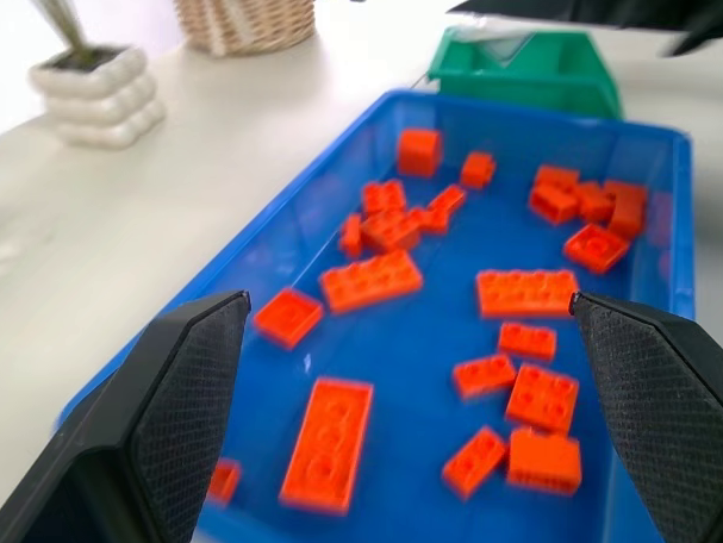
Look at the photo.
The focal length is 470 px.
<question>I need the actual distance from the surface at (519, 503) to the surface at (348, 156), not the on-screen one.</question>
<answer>About 24.5 cm.</answer>
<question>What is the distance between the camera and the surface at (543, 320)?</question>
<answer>About 27.2 cm.</answer>
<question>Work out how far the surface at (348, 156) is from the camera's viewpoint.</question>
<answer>About 34.1 cm.</answer>
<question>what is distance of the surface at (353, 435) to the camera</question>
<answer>About 21.8 cm.</answer>
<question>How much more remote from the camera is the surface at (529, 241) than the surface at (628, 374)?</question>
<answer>About 24.3 cm.</answer>
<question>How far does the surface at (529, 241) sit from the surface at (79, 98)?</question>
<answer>About 42.8 cm.</answer>
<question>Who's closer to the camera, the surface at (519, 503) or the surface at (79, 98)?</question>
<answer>The surface at (519, 503).</answer>
